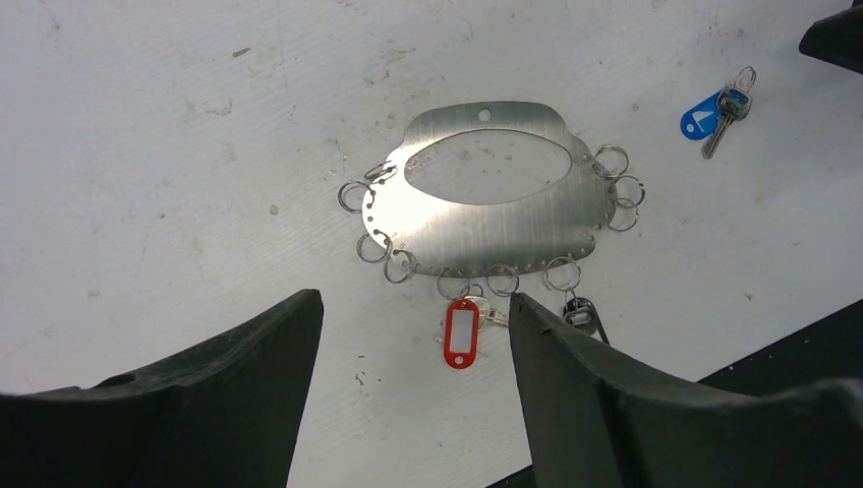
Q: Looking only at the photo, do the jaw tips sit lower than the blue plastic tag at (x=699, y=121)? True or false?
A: true
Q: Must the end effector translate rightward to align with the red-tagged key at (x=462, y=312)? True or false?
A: true
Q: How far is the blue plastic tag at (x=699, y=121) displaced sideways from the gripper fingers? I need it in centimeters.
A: right by 19.2 cm
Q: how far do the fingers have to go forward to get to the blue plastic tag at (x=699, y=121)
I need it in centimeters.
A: about 18.3 cm
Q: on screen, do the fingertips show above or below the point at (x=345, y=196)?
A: below
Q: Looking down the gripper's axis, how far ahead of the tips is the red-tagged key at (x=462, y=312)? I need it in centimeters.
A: about 7.6 cm
